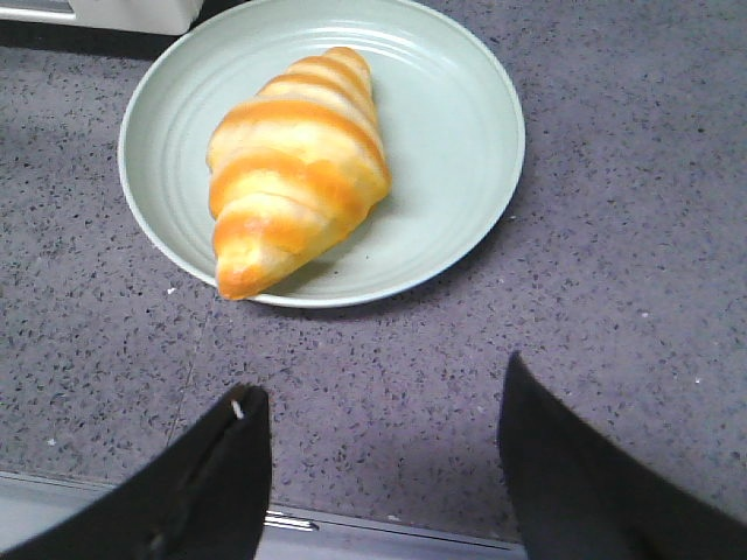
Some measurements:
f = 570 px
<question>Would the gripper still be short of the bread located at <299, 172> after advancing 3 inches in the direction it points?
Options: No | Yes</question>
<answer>Yes</answer>
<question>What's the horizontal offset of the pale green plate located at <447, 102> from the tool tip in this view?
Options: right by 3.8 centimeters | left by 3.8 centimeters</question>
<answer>right by 3.8 centimeters</answer>
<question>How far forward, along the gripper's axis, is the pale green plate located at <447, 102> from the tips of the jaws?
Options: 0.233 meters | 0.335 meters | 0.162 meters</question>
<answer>0.233 meters</answer>
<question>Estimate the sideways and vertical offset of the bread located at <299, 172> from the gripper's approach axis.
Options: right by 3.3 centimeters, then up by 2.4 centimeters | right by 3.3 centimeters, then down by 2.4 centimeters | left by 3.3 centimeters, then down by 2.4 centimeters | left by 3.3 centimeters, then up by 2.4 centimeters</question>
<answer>left by 3.3 centimeters, then up by 2.4 centimeters</answer>
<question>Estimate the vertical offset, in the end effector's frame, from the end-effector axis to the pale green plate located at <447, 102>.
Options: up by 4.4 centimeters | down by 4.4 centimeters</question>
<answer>up by 4.4 centimeters</answer>
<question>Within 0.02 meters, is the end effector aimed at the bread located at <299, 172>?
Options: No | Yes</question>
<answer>No</answer>
